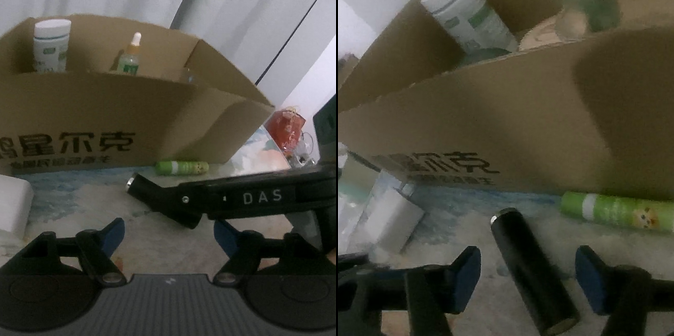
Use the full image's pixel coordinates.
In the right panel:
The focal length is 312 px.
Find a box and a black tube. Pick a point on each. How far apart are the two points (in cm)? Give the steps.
Box: at (647, 124), depth: about 10.1 cm
Black tube: at (532, 271), depth: about 14.9 cm
Gap in the image plane: about 7.5 cm
Depth gap = 14.9 - 10.1 = 4.8 cm
Total distance = sqrt(gap in the image plane^2 + depth gap^2) = sqrt(7.5^2 + 4.8^2) = 8.9 cm
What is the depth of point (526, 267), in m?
0.150
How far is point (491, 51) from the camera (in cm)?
23.3
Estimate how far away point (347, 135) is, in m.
0.220
